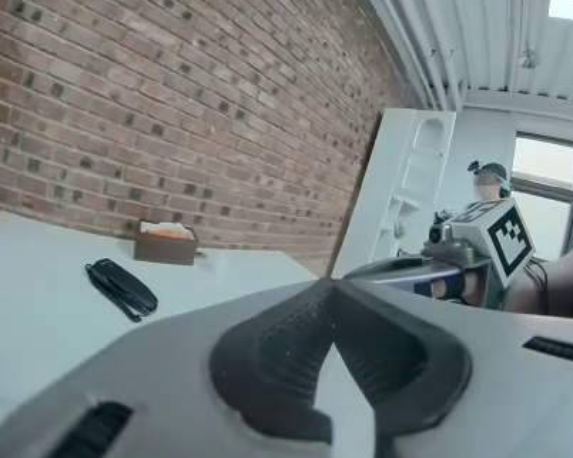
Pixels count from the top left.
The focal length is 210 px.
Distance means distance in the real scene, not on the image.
point (378, 194)–point (371, 157) distance = 1.0 ft
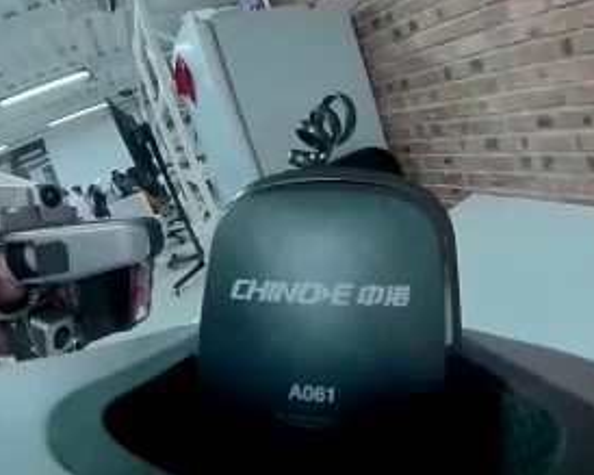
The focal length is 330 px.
point (94, 122)–the black telephone at pixel (324, 326) distance = 18.3 ft
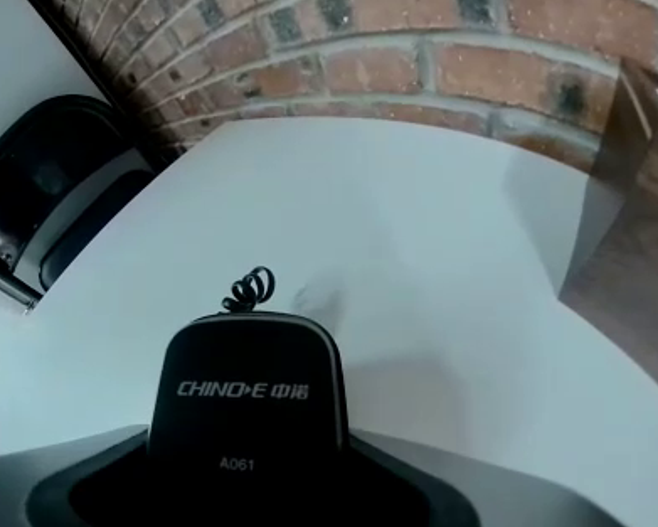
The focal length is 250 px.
the black telephone at pixel (246, 406)–point (403, 278) distance = 0.4 ft
